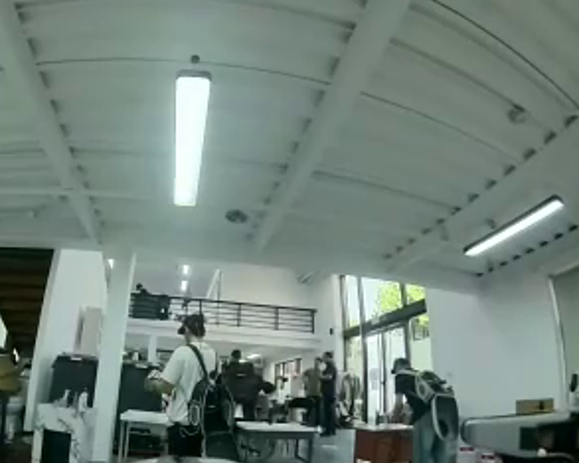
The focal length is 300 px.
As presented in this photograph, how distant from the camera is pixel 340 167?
367.8 centimetres

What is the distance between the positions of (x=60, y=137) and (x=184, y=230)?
7.922 feet

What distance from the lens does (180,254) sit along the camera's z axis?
4.469 metres

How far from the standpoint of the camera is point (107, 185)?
3.413 metres

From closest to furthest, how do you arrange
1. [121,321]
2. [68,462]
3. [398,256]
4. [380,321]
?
[68,462] < [121,321] < [398,256] < [380,321]

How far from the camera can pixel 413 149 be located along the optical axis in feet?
11.407

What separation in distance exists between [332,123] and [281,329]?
20.913 ft

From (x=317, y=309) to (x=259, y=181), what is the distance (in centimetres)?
582.7

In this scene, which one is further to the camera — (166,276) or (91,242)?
(166,276)

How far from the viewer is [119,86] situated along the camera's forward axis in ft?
7.678

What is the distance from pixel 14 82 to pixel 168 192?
7.390 ft

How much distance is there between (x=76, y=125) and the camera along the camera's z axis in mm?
2551

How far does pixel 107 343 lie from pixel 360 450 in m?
4.303

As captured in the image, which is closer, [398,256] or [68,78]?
[68,78]

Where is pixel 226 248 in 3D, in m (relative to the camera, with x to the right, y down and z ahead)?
(-0.999, 0.254, 4.814)

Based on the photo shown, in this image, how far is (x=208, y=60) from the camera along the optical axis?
7.737 feet

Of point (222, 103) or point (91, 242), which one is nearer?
point (222, 103)

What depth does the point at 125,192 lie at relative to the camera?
3467 millimetres

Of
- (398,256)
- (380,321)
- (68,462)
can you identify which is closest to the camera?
(68,462)

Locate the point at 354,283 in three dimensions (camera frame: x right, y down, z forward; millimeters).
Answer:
(2082, 1583, 9737)

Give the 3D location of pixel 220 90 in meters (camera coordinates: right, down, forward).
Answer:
(-0.539, -1.275, 2.621)

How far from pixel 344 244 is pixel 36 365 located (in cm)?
543.8

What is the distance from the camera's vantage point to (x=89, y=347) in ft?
15.340
